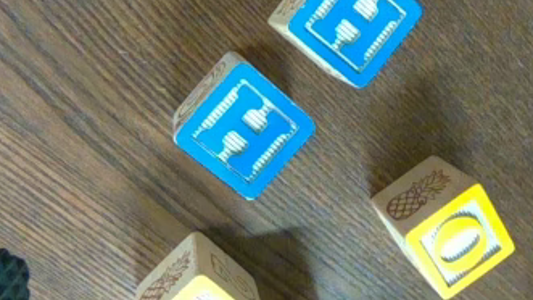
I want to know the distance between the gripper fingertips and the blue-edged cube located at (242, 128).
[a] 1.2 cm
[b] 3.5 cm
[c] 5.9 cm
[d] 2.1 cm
c
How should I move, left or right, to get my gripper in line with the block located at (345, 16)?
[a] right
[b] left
a
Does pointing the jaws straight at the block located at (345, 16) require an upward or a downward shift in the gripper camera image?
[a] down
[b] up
b
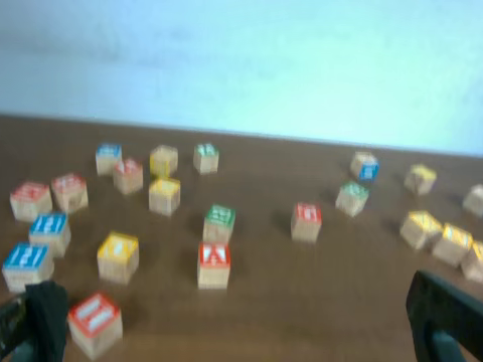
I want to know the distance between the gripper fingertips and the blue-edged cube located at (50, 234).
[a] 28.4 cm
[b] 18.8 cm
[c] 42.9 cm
a
